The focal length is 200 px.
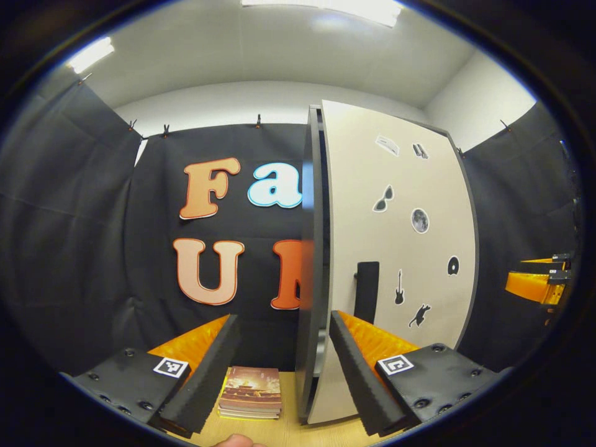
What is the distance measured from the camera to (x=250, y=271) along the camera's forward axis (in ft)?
2.404

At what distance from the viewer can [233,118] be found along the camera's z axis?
3.682 feet

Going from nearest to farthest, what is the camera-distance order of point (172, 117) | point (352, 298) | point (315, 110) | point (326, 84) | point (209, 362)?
1. point (209, 362)
2. point (352, 298)
3. point (315, 110)
4. point (172, 117)
5. point (326, 84)

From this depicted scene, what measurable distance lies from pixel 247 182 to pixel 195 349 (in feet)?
2.757

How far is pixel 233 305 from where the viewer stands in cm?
69.9

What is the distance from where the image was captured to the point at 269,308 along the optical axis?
2.311 ft

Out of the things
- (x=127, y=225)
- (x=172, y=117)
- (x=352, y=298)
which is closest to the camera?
(x=352, y=298)

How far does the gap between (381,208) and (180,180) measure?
87.5cm

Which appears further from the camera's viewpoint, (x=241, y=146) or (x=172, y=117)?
(x=172, y=117)

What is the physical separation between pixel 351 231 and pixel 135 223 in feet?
3.052

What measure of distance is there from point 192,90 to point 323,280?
2.169 metres

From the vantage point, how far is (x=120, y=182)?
66.1 centimetres

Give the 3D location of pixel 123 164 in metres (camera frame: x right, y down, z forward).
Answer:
(-0.871, -0.350, 0.664)

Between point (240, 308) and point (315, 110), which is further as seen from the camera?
point (240, 308)

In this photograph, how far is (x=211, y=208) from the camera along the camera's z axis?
2.597 feet

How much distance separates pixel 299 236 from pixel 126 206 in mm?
858

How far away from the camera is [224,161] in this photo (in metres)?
0.868

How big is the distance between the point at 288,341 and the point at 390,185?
2.446 ft

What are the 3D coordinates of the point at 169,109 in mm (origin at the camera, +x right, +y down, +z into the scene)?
(-1088, -1150, 1183)

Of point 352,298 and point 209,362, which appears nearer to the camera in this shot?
point 209,362

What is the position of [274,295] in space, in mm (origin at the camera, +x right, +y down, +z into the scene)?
(-89, 318, 718)

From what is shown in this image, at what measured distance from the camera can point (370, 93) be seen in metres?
1.452

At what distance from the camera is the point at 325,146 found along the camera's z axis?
35.5 centimetres
